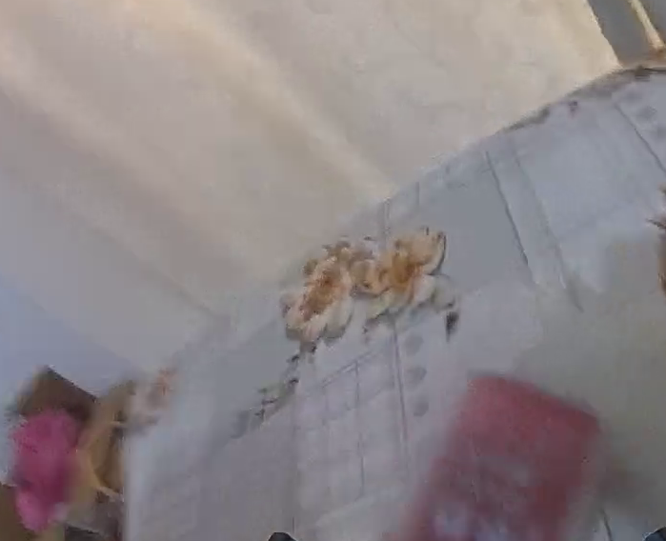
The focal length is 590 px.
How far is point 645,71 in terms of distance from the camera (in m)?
0.319

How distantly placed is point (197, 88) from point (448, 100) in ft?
1.402

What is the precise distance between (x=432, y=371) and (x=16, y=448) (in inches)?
46.73

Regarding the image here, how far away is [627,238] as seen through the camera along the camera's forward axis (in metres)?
0.257

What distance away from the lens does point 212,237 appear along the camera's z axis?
3.890ft

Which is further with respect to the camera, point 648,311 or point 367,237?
point 367,237

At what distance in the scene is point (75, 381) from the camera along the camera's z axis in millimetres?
1214

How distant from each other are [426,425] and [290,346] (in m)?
0.164

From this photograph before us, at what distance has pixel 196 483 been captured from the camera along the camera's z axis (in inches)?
16.38

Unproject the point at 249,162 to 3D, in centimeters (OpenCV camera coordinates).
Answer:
(-16.0, -20.3, 106.6)

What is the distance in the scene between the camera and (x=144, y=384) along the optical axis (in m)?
0.616

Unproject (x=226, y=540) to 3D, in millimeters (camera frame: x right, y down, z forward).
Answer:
(-77, 171, 350)

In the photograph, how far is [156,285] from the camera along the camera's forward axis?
4.154 ft

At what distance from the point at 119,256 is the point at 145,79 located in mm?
404

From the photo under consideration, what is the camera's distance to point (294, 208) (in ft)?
3.664

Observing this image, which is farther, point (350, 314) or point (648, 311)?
point (350, 314)

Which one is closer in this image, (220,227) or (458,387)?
(458,387)
